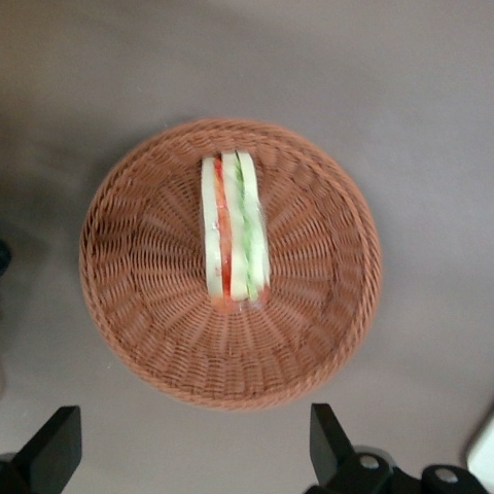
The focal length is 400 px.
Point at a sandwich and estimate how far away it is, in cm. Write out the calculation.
Location: (235, 226)
Edges: (204, 228), (264, 224)
Apparent span = √((264 − 204)² + (228 − 224)²) = 60 px
Actual span ≈ 5.1 cm
Depth = focal length × actual span / apparent span = 400 × 5.1 / 60 = 34.0 cm
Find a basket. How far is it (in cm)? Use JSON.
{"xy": [126, 308], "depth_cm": 43.0}
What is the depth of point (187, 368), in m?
0.440
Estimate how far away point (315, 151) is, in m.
0.350
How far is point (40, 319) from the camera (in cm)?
47.0
